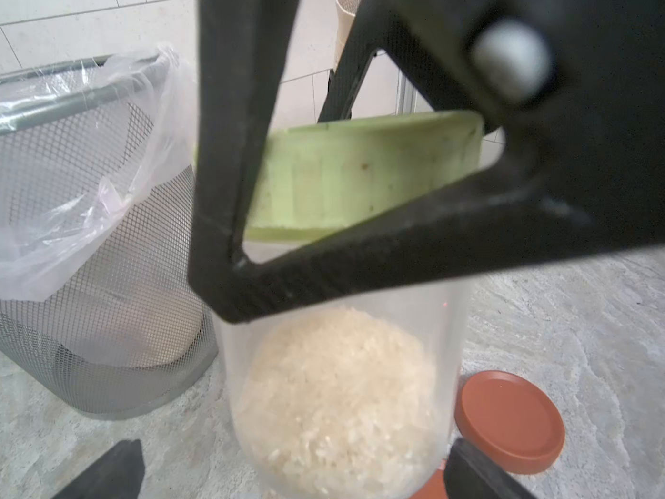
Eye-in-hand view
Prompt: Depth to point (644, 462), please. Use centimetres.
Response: around 29 centimetres

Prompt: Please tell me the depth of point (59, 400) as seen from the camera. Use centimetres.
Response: around 31 centimetres

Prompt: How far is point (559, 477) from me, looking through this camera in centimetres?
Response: around 28 centimetres

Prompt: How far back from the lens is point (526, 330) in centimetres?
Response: around 38 centimetres

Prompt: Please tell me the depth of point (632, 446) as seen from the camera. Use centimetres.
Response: around 30 centimetres

